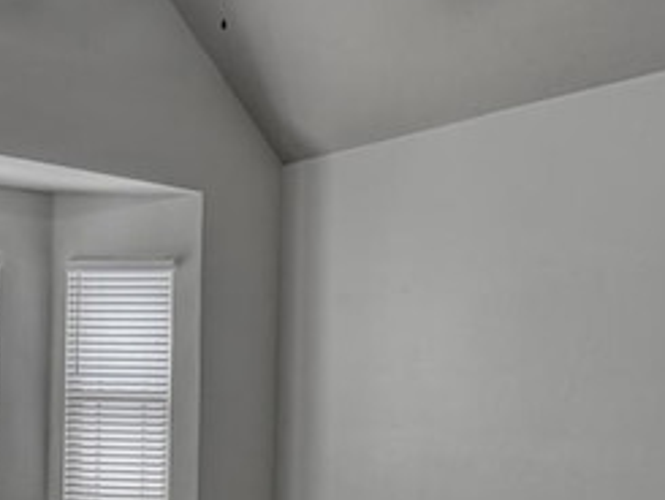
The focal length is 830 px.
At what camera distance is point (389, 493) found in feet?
13.7

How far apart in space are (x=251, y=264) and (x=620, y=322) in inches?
75.9

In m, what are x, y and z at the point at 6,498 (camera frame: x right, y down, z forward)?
(-1.72, 1.31, 4.04)

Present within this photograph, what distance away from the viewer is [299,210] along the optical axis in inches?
186

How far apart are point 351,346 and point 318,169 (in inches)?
39.2

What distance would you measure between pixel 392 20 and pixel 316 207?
3.83ft

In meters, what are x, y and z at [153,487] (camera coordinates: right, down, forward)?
(-0.96, 1.28, 4.24)

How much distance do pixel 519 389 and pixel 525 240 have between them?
2.14 ft

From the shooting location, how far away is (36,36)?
3.66 meters

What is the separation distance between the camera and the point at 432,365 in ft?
13.4

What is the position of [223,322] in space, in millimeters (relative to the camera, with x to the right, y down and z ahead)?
(-603, 396, 4454)

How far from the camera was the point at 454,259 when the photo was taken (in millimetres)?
4082

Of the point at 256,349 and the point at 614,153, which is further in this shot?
the point at 256,349

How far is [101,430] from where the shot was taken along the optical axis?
14.0 ft

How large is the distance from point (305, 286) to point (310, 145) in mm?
770

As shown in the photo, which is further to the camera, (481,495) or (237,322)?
(237,322)

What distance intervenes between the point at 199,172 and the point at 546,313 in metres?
1.85

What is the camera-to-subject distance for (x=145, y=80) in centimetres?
413

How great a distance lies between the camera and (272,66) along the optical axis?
14.2 feet

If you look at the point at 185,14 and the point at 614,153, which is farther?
the point at 185,14

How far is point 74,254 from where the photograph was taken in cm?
435
